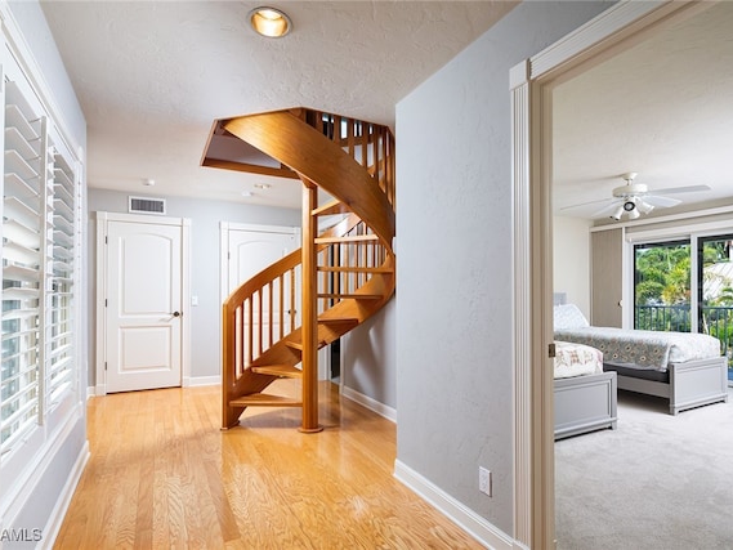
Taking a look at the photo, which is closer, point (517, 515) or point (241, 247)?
point (517, 515)

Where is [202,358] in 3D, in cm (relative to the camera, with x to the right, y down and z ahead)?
(-207, 106, 539)

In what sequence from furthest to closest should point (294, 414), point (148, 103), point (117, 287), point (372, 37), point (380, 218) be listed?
point (117, 287)
point (294, 414)
point (380, 218)
point (148, 103)
point (372, 37)

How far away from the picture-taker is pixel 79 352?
2.64 meters

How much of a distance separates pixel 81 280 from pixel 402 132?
7.49 ft

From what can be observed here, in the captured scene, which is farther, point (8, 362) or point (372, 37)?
point (372, 37)

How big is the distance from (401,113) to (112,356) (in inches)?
171

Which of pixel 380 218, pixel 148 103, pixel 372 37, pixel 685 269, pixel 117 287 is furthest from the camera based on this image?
pixel 685 269

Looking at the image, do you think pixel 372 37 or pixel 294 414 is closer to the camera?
pixel 372 37

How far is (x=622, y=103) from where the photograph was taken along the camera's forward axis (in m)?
2.86

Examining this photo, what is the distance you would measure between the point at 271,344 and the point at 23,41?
292 cm

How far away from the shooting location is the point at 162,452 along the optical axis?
3102mm

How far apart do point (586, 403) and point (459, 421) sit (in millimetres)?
1970

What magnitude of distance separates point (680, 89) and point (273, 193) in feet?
13.0

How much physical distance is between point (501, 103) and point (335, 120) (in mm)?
1729

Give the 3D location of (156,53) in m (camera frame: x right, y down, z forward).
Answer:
(-1.05, -1.11, 2.14)

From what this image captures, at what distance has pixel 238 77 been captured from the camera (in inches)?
94.3

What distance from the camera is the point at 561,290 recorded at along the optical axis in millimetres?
6753

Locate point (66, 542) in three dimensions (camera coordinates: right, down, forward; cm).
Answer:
(-141, 125, 200)

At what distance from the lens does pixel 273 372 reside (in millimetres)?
3732

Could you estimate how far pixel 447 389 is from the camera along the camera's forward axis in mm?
2252

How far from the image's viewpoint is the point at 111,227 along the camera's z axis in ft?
16.4

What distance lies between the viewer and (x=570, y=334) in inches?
197
